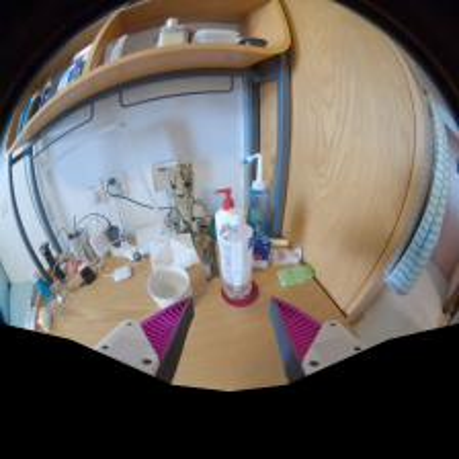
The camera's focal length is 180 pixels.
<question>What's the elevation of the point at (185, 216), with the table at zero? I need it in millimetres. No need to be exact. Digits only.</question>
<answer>97</answer>
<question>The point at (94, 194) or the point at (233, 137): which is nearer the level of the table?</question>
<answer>point at (94, 194)</answer>
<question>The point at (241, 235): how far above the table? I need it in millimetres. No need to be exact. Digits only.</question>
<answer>181</answer>
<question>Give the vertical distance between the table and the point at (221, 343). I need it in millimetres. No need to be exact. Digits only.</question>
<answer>0</answer>
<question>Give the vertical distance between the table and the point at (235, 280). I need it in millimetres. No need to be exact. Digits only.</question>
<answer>77</answer>
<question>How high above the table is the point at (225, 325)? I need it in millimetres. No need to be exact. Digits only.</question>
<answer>0</answer>
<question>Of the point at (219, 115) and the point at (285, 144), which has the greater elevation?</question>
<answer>point at (219, 115)</answer>
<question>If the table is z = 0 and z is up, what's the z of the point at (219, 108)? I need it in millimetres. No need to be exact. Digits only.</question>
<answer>386</answer>
